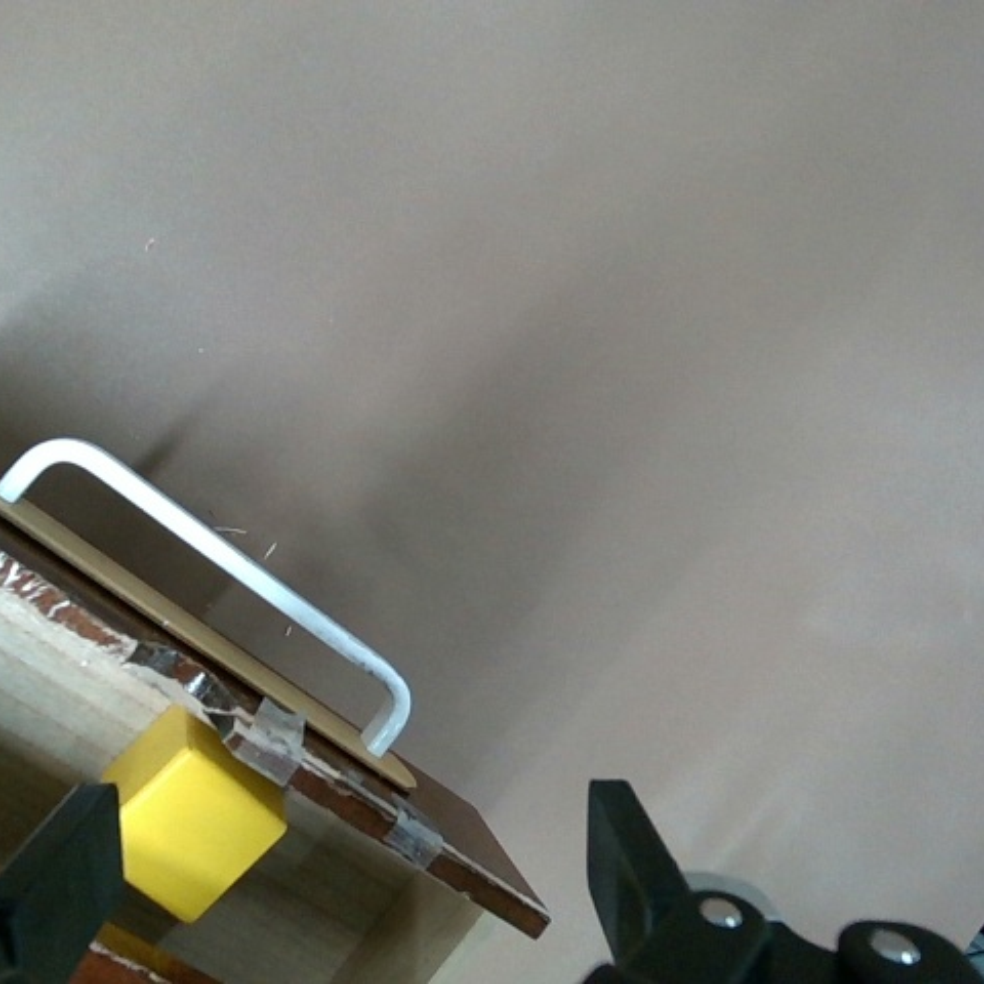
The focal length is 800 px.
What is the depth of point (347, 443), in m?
0.436
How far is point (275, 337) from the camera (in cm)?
41.6
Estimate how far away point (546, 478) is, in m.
0.470
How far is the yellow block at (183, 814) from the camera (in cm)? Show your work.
Real size ≈ 6.2 cm
Edge pixels: (123, 754), (243, 874)
Size in the image = √((243 − 123)² + (874 − 754)²) = 170 px
Distance = focal length × real size / size in the image = 800 × 6.2 / 170 = 29.2 cm
